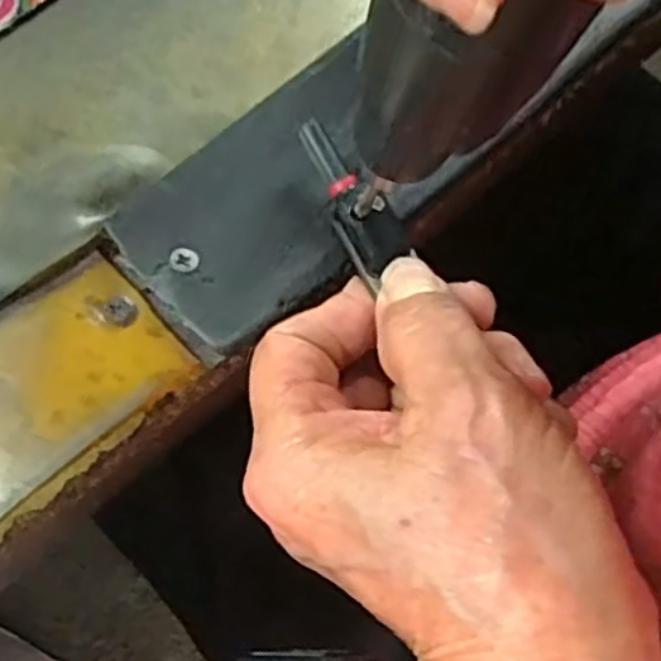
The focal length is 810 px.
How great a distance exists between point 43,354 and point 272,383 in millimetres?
63

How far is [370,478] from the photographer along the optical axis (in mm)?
162

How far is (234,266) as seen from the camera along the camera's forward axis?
215 mm

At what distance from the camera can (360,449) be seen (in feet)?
0.552

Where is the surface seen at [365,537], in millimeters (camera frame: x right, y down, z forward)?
(7, 42, 158)

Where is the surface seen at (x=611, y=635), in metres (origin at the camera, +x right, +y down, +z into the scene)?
(0.049, 0.054, 0.141)

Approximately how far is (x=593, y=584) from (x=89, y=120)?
0.178 metres

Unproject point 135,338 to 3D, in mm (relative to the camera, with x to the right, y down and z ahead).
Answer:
(-52, 3, 212)

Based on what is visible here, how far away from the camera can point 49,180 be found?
0.729 ft

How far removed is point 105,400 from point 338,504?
73 millimetres

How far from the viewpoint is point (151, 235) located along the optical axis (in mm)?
214

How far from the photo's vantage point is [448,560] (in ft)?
0.486

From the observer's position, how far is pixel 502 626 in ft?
0.463

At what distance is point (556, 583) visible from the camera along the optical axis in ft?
0.466

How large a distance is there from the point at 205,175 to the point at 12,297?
0.198ft

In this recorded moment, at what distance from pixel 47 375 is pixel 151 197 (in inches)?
2.12

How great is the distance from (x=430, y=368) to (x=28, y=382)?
0.103m

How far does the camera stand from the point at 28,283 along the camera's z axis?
210 millimetres
